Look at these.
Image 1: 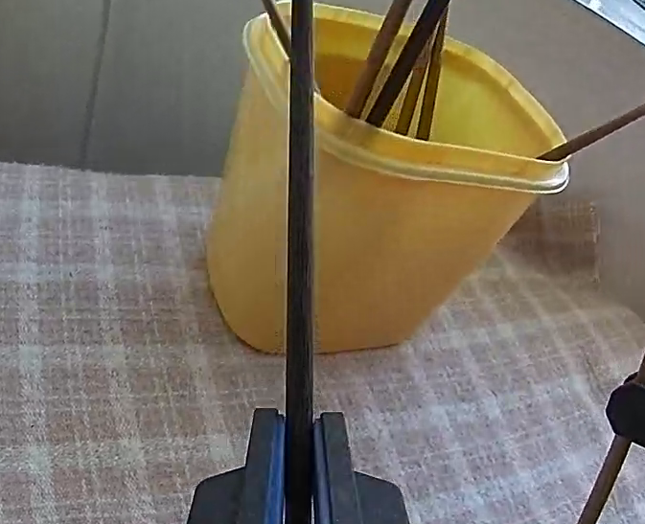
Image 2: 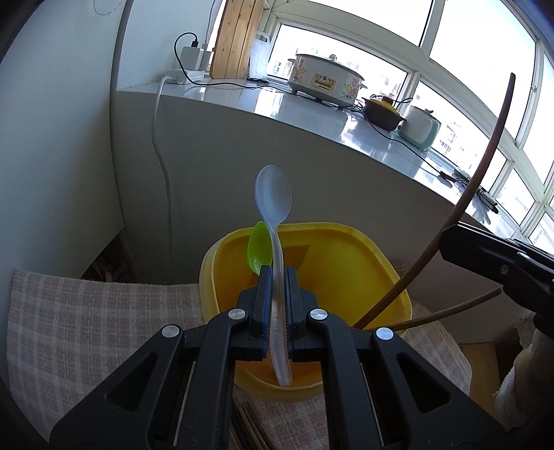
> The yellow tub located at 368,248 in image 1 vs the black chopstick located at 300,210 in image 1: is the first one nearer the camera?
no
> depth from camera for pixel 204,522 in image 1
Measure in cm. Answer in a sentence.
From the look of it, pixel 204,522 in image 1 is 8.5 centimeters from the camera.
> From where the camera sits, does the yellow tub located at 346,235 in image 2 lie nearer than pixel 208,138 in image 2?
yes
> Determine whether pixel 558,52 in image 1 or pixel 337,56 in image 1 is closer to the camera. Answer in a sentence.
Comparing pixel 558,52 in image 1 with pixel 337,56 in image 1, the nearer to the camera is pixel 337,56 in image 1.
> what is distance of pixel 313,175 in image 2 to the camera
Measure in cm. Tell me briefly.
Pixel 313,175 in image 2 is at a depth of 24.2 centimeters.
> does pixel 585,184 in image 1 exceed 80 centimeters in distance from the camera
no
